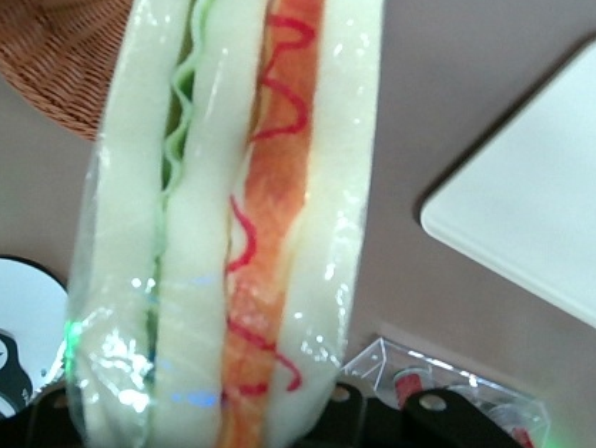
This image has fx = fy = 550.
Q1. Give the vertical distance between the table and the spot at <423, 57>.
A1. 0.0 cm

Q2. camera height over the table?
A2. 45.1 cm

